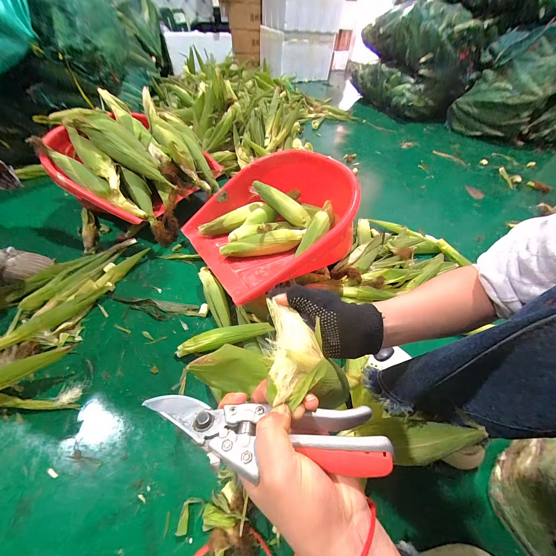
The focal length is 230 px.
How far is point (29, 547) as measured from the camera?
35.1cm

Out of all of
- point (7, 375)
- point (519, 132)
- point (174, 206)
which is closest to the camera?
point (7, 375)

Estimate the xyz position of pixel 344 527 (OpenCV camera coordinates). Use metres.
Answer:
(0.042, 0.158, 0.148)

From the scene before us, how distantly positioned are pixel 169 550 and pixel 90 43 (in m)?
1.625

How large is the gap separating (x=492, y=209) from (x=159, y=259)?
1359 mm

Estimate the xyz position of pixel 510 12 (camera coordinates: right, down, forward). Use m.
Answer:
(1.398, -1.596, 1.403)

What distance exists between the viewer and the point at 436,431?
1.119 ft

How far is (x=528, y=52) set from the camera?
1294 millimetres

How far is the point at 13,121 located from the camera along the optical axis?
3.281 ft

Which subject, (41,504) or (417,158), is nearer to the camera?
(41,504)

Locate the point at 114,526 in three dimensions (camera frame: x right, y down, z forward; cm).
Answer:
(-25.7, 39.1, 36.8)

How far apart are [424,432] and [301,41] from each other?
286.3 cm

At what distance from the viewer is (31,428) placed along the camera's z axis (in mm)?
438

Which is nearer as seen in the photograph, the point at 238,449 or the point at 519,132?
the point at 238,449

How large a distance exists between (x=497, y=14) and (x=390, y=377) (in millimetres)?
2502

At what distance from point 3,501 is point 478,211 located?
159.1cm

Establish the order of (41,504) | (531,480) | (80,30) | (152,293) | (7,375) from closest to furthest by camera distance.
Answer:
(531,480) → (41,504) → (7,375) → (152,293) → (80,30)

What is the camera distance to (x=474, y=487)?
1.376 feet

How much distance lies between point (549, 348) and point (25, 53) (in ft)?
5.183

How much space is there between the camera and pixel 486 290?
11.06 inches

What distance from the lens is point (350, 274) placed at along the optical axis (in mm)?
627

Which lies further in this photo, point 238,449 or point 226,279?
point 226,279

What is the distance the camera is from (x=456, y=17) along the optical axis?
4.735 feet
